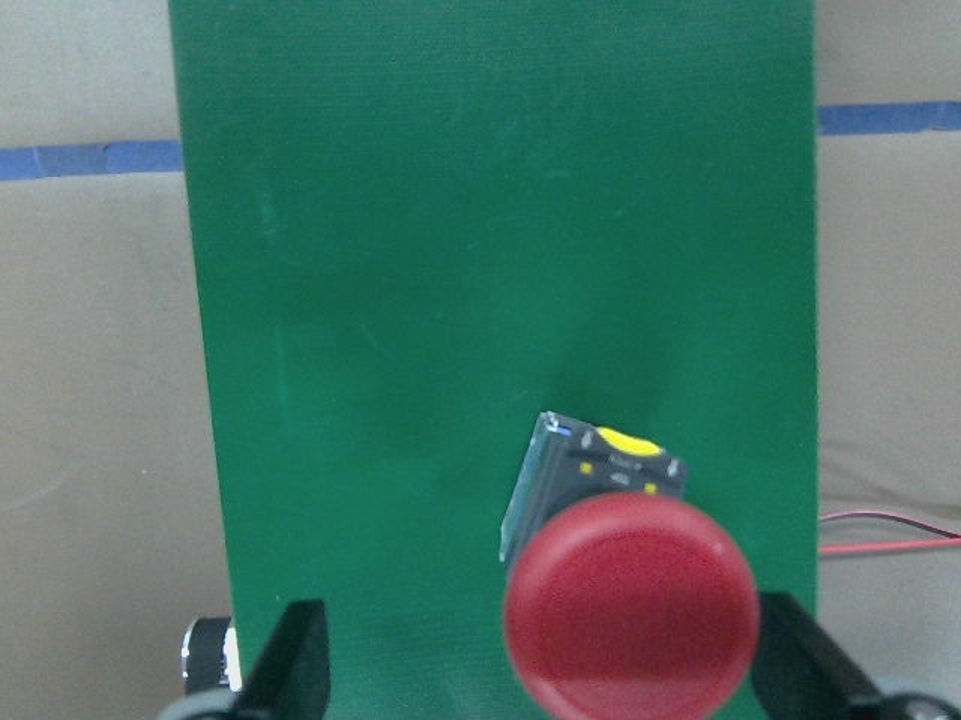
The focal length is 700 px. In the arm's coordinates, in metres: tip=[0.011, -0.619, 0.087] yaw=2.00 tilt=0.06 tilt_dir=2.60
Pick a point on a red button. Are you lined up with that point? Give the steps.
Red button: at (631, 609)
Going straight down, the gripper lands at: (534, 611)
Offset right in the image ≈ 0.015 m
Offset up in the image ≈ 0.012 m
Image right, in the arm's axes = (cos(yaw), sin(yaw)) = (cos(2.00), sin(2.00)) = (-0.416, 0.909)
Image up, in the arm's axes = (-sin(yaw), cos(yaw)) = (-0.909, -0.416)
Move = offset right × image right + offset up × image up = 0.015 × (-0.416, 0.909) + 0.012 × (-0.909, -0.416) = (-0.017, 0.009) m
Target = tip + move = (0.011, -0.619) + (-0.017, 0.009) = (-0.006, -0.610) m
Length of the move = √((-0.017)² + 0.009²) = 0.019 m
Lined up (within 0.02 m)? 0.019 < 0.02, so yes
